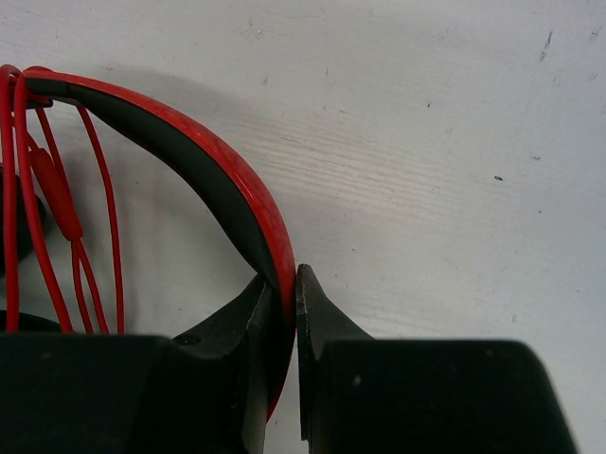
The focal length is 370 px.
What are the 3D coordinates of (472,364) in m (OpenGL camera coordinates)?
(0.015, -0.012, -0.033)

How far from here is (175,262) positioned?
0.189 m

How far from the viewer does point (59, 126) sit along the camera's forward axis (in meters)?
0.183

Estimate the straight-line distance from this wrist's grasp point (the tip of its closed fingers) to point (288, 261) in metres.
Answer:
0.028

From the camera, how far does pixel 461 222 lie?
0.621 feet

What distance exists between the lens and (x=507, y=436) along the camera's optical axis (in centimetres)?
3.0

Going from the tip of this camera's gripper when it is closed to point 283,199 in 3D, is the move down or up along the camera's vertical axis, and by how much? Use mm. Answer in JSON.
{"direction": "up", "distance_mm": 33}

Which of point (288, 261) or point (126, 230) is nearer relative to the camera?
point (288, 261)

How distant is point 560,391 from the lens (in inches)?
1.26

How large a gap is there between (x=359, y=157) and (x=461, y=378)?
0.163 meters

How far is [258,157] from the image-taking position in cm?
18.6

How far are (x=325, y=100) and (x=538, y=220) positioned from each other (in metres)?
0.126

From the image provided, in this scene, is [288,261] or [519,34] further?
[519,34]

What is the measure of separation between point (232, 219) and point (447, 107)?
0.432 ft

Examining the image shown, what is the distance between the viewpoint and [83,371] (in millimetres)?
32

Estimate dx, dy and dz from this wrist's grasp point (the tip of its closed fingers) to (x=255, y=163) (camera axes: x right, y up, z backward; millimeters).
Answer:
(-18, 51, -36)

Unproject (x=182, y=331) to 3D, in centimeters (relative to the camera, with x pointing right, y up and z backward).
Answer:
(-6.3, -5.2, -19.2)

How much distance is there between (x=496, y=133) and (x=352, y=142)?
0.073 m

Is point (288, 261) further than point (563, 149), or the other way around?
point (563, 149)

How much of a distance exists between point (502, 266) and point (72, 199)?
0.732 feet

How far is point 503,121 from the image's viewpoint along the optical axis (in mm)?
186

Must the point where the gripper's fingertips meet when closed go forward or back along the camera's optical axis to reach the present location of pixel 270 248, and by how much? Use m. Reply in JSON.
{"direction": "back", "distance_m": 0.035}

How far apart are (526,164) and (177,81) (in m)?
0.181

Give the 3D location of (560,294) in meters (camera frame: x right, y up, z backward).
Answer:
(0.135, -0.033, -0.193)

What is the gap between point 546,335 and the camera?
0.194 m
